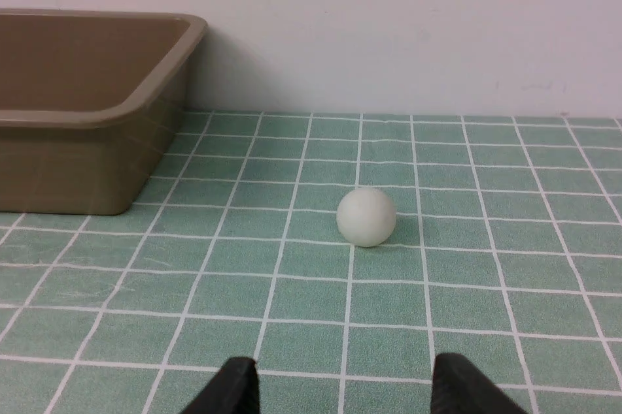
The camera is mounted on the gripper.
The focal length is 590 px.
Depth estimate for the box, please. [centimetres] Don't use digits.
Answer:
Thirty-six centimetres
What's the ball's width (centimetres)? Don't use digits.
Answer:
Four centimetres
